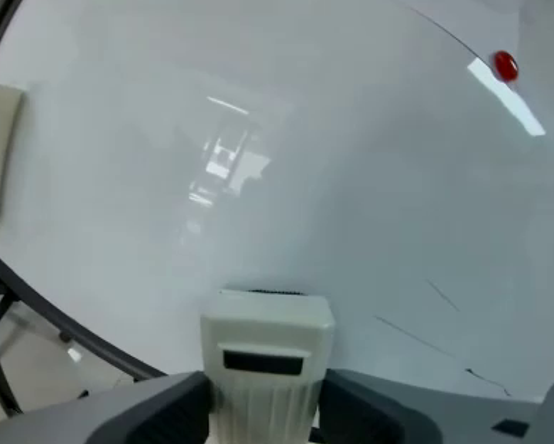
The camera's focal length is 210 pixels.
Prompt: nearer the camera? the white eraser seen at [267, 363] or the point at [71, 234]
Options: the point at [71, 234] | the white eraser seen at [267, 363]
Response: the white eraser seen at [267, 363]

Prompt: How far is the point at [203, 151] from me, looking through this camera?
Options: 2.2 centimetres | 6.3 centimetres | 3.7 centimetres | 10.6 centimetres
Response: 10.6 centimetres

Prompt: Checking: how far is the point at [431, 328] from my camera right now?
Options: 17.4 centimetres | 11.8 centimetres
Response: 11.8 centimetres

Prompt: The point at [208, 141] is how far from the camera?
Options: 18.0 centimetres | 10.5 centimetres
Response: 10.5 centimetres

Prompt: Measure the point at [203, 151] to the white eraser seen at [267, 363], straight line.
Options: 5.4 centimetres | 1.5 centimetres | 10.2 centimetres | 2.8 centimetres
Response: 10.2 centimetres

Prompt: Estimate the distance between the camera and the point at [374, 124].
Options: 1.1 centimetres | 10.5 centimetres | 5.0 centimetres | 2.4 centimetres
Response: 10.5 centimetres

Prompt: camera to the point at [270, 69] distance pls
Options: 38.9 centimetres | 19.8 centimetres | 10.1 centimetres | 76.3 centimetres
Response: 10.1 centimetres

